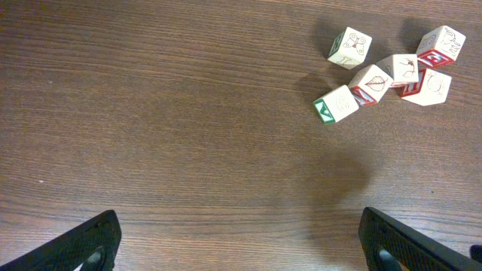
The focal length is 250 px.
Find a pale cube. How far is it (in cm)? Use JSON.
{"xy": [427, 92], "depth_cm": 26.4}
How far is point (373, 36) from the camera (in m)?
0.295
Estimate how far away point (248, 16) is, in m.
0.284
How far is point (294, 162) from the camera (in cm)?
28.2
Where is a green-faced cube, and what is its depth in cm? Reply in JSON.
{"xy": [337, 105], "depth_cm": 25.6}
